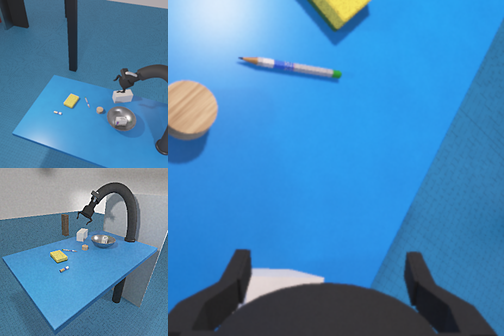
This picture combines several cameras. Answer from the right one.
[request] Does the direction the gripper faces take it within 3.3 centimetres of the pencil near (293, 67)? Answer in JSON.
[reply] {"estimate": false}
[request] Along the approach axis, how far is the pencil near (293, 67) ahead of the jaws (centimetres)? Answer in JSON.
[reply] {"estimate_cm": 22.2}
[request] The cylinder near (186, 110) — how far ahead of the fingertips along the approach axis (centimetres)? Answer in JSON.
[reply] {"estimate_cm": 13.9}
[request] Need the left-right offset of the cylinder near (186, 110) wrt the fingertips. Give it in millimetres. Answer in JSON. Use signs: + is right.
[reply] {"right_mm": -112}
